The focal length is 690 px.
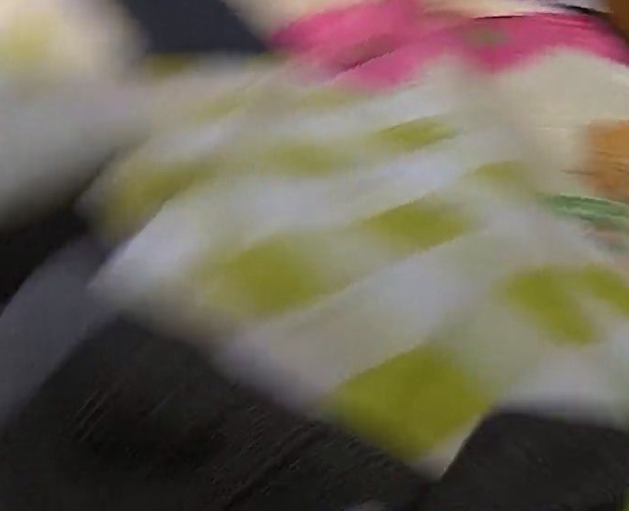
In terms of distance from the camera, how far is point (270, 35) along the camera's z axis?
0.722 metres

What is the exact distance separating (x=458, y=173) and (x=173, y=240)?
0.192m

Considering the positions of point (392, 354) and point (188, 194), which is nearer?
point (392, 354)

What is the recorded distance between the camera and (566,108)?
697mm

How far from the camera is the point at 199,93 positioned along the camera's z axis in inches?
20.85

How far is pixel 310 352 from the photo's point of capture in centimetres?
26.8

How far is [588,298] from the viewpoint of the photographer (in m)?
0.362

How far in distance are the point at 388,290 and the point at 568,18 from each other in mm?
962

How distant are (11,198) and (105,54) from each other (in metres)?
0.330

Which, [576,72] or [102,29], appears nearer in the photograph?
[102,29]

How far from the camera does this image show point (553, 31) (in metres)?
0.972

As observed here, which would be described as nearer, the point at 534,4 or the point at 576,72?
the point at 576,72

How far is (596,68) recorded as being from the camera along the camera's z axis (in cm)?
82.0

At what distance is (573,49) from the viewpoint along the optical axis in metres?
0.876

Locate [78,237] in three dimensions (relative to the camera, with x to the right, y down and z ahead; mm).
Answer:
(-113, -13, 319)

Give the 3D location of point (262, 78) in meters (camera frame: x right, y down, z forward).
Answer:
(-0.047, -0.156, 0.591)

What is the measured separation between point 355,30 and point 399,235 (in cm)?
45.8

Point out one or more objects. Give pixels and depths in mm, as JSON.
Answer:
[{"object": "bedspread", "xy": [497, 236], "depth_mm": 366}]
